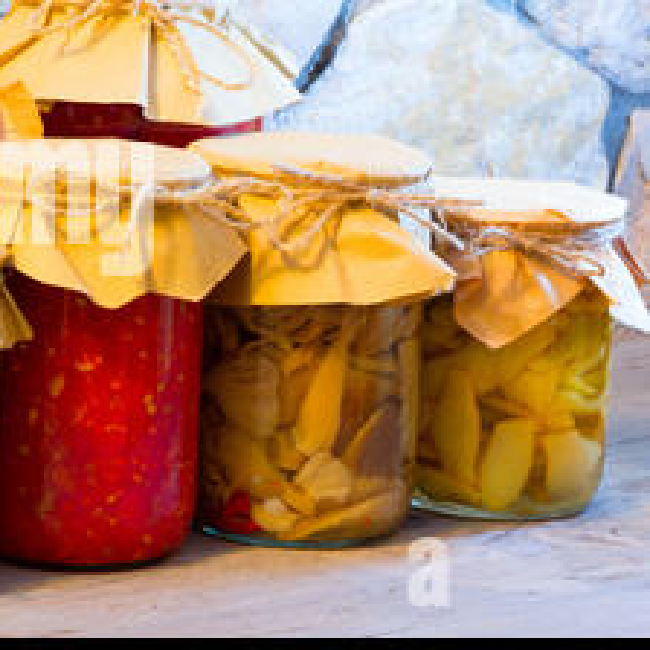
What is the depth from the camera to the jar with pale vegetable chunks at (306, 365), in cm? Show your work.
Edges: (316, 132), (327, 547)
Real span parallel to the image plane ≈ 14.6 cm
Span in the image = √((327 − 316)² + (547 − 132)²) = 415 px
Focal length ≈ 3610 px
Distance from the camera = focal length × real span ÷ span in the image = 3610 × 14.6 ÷ 415 = 127.0 cm
